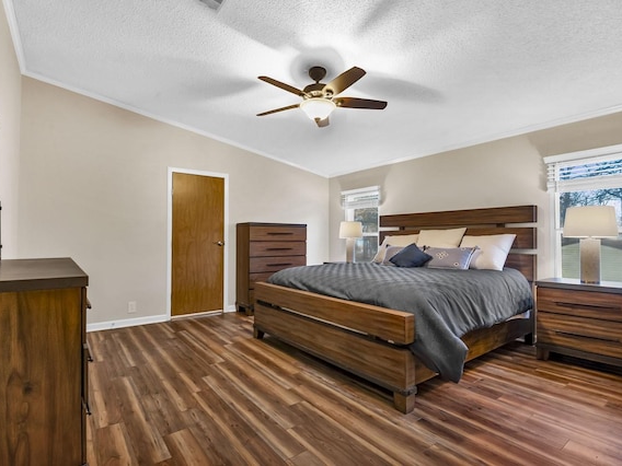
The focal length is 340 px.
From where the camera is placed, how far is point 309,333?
2.73 metres

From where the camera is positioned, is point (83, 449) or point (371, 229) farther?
point (371, 229)

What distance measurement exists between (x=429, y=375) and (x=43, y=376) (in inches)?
80.5

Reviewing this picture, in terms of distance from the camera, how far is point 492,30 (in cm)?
220

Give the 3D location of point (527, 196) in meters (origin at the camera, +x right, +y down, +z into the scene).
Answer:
(2.23, -0.38, 3.57)

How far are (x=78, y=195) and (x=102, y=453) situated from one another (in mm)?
2961

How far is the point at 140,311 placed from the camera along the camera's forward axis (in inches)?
158

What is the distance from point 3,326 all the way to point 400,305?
6.23ft

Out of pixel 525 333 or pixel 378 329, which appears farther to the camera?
pixel 525 333

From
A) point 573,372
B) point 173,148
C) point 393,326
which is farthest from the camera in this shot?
point 173,148

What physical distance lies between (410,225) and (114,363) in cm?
364

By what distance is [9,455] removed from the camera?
3.28 ft

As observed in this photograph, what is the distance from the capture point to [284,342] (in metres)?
3.31

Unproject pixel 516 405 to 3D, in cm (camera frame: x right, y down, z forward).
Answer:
(126, 106, 212)

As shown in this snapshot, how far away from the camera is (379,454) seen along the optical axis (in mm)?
1612

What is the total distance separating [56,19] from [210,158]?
2271 mm

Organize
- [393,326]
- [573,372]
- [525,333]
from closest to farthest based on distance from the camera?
[393,326]
[573,372]
[525,333]

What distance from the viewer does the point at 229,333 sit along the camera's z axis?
12.0 ft

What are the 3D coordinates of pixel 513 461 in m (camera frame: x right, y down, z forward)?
(0.92, 1.05, 1.58)

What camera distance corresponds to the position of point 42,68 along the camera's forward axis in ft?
10.5

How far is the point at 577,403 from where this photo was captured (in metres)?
2.15

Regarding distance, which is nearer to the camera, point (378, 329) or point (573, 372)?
point (378, 329)

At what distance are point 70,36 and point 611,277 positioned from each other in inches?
200
